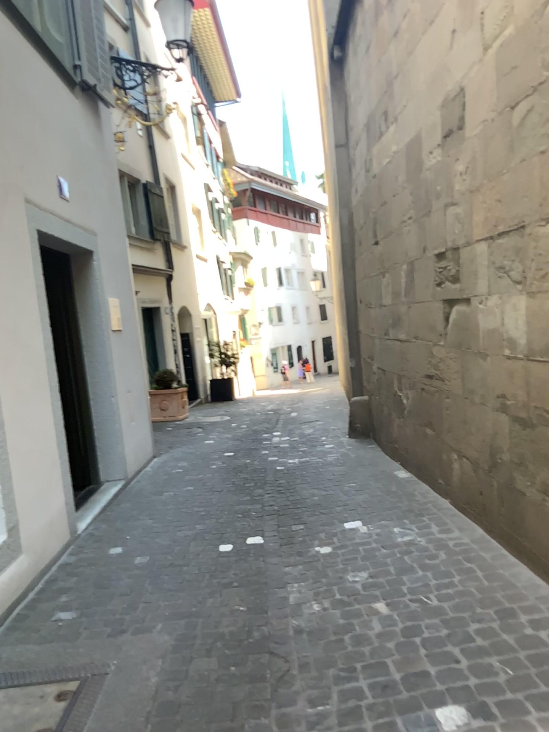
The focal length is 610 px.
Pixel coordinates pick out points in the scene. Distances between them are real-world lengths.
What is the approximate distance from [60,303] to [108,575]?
7.83 feet

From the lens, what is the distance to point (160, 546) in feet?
12.6

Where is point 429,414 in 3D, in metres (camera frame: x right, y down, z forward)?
(1.08, 0.36, 4.31)

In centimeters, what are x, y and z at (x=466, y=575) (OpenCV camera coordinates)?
(92, 102, 294)

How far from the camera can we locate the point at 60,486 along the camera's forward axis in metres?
3.90

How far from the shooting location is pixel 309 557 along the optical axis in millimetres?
3455

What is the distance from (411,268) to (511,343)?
167 centimetres

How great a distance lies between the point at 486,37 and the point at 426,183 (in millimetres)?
1105

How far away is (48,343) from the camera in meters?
3.95

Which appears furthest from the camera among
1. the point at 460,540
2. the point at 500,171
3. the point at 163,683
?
the point at 460,540

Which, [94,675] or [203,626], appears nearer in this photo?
[94,675]

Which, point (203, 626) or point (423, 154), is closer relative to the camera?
point (203, 626)

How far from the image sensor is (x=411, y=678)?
220 centimetres

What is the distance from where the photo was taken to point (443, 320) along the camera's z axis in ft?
12.8

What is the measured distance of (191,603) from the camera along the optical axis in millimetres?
2996

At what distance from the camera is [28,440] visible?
3.51 m

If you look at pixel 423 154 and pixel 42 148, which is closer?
pixel 423 154

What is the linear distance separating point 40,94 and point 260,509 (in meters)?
3.37

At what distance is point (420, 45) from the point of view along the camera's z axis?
398 centimetres

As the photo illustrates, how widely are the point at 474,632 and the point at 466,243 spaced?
203cm

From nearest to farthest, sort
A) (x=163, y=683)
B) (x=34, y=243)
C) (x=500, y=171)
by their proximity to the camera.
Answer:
1. (x=163, y=683)
2. (x=500, y=171)
3. (x=34, y=243)

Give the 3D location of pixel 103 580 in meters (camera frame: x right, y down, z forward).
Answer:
(-0.96, 1.20, 3.37)

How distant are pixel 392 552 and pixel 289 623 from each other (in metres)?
0.88
